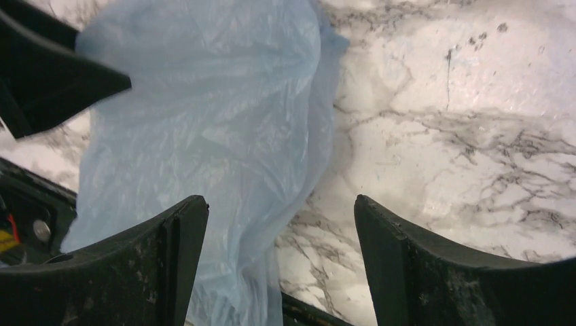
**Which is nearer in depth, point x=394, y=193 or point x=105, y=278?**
point x=105, y=278

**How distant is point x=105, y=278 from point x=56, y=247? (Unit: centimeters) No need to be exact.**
43 cm

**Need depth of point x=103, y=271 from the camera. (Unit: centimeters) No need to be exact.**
7 cm

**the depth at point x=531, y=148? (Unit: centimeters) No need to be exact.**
21 cm

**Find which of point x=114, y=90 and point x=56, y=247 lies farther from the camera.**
point x=56, y=247

